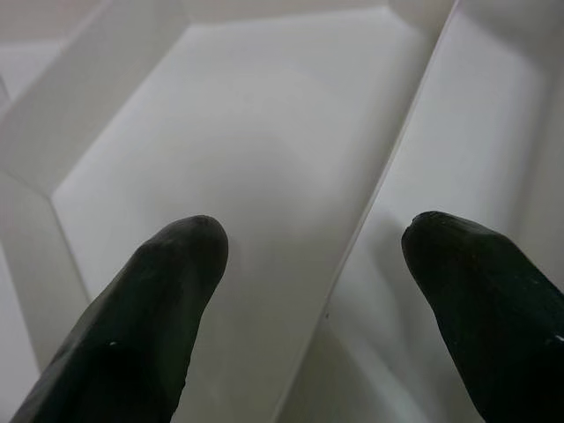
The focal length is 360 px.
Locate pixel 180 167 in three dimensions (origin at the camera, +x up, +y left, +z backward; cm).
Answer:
(1.6, 4.5, -14.9)

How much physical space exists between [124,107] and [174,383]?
149mm

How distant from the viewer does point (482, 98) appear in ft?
0.425

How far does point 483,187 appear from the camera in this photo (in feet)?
0.377

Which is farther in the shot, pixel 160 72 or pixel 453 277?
pixel 160 72

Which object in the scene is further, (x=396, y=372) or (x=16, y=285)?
(x=16, y=285)

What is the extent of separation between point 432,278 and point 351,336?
27 millimetres

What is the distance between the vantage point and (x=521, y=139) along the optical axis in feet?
0.399

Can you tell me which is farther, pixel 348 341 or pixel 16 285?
pixel 16 285

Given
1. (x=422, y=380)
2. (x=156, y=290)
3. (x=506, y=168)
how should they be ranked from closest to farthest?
(x=156, y=290) → (x=422, y=380) → (x=506, y=168)

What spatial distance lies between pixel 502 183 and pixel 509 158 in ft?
0.035

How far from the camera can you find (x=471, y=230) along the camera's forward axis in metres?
0.076

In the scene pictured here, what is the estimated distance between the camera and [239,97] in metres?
0.163

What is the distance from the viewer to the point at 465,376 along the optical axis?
0.071 meters

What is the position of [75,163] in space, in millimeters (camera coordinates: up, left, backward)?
(20, 98, -165)

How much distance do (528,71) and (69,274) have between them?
7.43 inches

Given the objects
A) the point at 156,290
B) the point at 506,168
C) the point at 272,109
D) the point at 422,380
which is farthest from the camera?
the point at 272,109

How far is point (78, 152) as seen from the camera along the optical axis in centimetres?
16.4

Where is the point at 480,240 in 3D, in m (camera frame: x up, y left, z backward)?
(-0.007, -0.038, -0.072)

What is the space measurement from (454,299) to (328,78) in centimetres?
11.2

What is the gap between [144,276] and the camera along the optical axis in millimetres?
66

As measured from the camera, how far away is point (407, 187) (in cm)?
11.7

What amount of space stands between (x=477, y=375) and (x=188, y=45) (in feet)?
0.589
